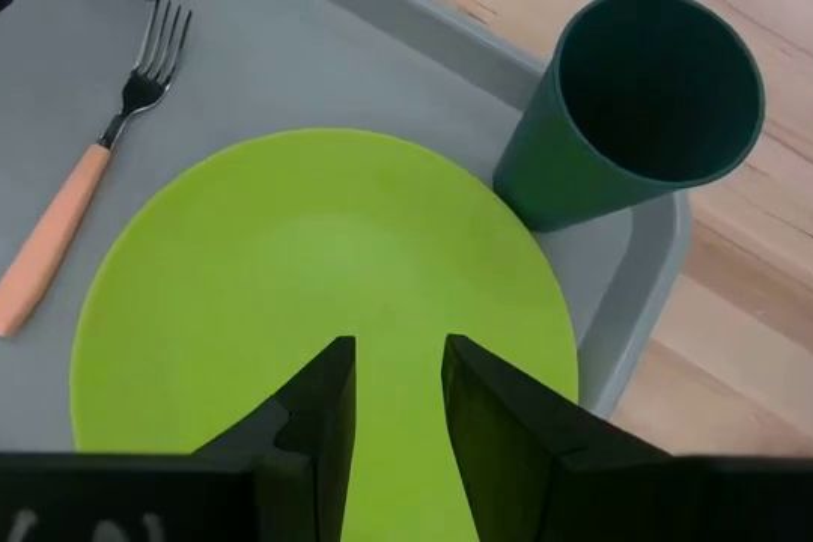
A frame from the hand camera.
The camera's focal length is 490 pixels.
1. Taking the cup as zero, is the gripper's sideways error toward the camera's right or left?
Left.
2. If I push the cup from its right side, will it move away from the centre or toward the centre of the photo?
Toward the centre.
